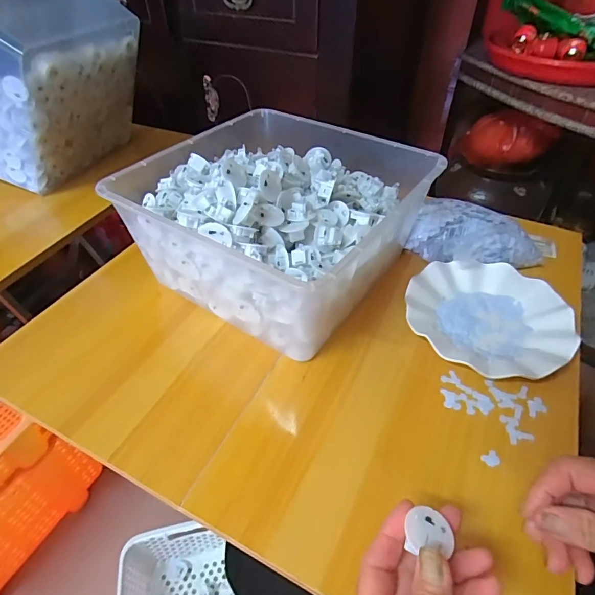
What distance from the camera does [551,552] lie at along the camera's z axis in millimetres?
281

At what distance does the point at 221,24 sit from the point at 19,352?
2.204 ft

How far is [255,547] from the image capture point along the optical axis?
320mm

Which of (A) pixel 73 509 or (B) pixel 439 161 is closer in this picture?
(B) pixel 439 161

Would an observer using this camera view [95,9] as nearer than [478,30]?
Yes

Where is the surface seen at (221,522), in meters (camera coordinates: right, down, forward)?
(-0.061, 0.181, 0.329)

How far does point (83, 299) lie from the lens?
496 mm

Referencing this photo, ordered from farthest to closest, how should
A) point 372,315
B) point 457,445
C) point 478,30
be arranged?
1. point 478,30
2. point 372,315
3. point 457,445

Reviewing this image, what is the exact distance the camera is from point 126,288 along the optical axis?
53.0 cm

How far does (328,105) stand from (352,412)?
3.211 feet

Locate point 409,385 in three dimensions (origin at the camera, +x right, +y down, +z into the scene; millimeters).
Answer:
(117, 92, 428)

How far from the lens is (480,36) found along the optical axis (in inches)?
42.09

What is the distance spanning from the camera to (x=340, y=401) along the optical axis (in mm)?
417

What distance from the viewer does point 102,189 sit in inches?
17.38

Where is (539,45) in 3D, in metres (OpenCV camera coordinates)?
(0.534, -0.555, 0.902)

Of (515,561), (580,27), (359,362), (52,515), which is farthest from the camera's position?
(580,27)

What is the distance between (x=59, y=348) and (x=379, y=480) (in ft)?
1.187

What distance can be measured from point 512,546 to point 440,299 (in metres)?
0.269

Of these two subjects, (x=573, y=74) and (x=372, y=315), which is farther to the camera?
(x=573, y=74)

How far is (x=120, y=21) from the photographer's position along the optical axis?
0.685 meters

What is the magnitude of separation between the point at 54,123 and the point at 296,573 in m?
0.702

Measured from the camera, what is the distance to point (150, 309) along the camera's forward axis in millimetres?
522

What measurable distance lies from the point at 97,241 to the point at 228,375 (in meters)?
0.736
